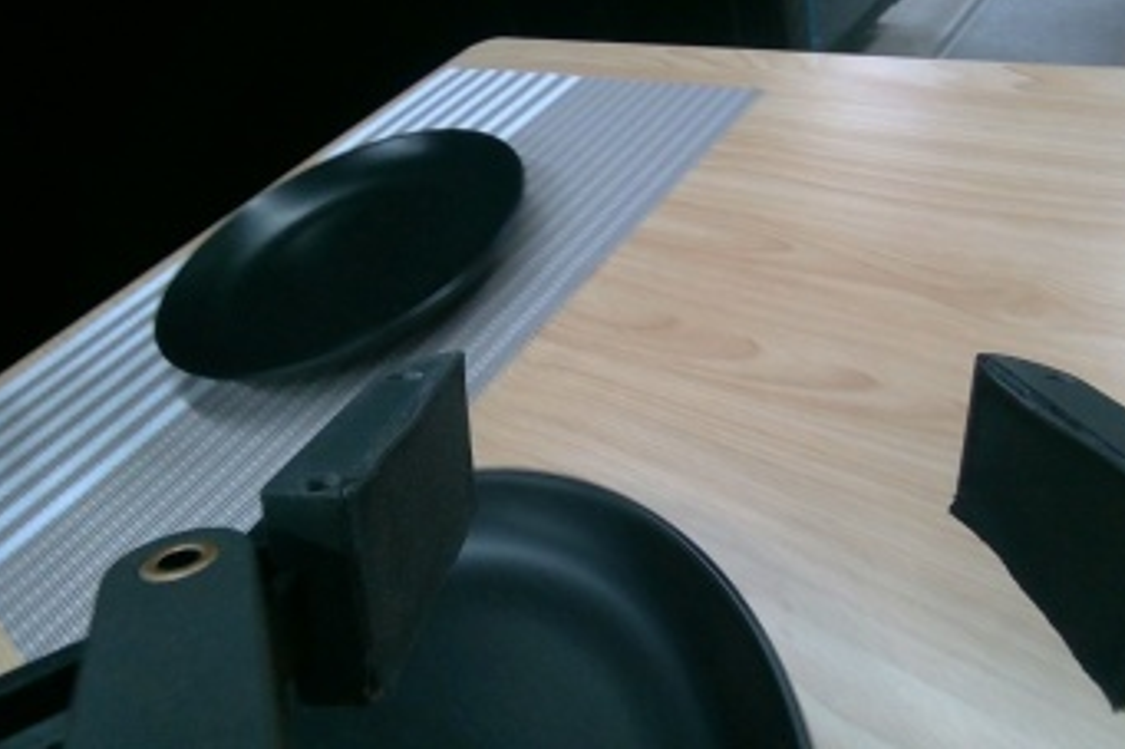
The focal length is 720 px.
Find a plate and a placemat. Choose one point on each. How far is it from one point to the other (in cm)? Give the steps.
Plate: at (348, 259), depth: about 41.4 cm
Placemat: at (123, 450), depth: about 34.8 cm
Difference across the image: about 13.1 cm
Depth difference = 41.4 - 34.8 = 6.6 cm
Straight-line distance = sqrt(difference across the image^2 + depth difference^2) = sqrt(13.1^2 + 6.6^2) = 14.7 cm
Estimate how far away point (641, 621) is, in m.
0.204
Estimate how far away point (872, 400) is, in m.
0.263
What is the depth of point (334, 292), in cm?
39.5
